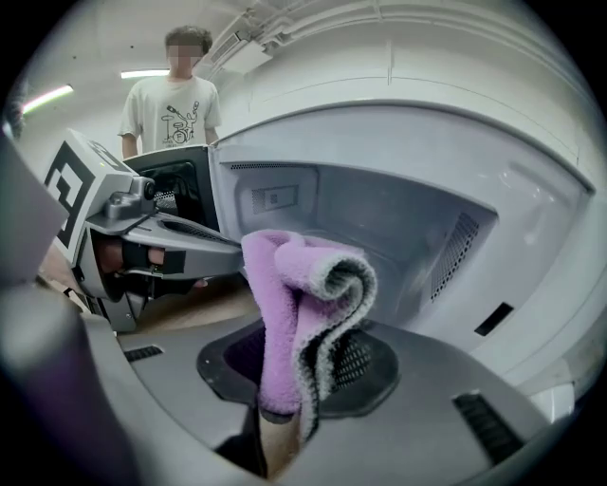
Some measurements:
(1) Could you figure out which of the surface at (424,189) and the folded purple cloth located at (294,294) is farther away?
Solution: The surface at (424,189)
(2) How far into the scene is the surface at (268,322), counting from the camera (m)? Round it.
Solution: About 0.07 metres
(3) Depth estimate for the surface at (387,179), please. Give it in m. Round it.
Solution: About 0.26 metres
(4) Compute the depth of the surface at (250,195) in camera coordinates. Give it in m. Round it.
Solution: About 0.28 metres
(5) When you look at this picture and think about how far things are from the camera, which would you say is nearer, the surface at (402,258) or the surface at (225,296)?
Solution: The surface at (225,296)
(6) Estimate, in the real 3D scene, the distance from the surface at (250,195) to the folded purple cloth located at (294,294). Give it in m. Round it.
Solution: About 0.26 metres
